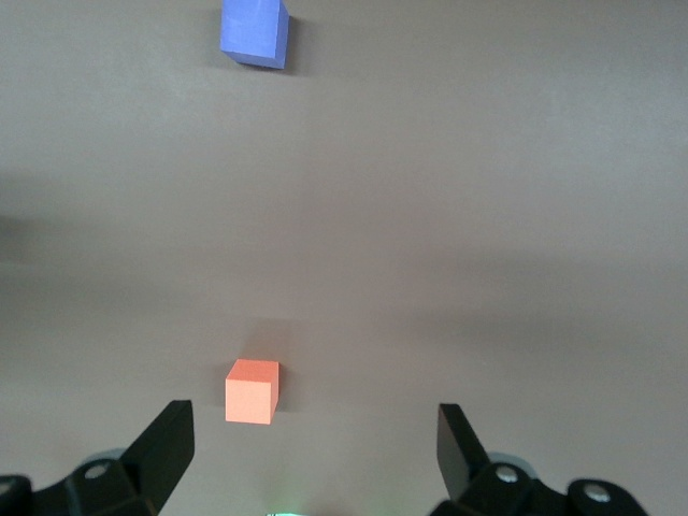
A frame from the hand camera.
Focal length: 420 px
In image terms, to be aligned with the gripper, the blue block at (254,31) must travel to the right.
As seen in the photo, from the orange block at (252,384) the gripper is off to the right.
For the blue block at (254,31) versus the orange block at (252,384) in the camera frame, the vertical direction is up.
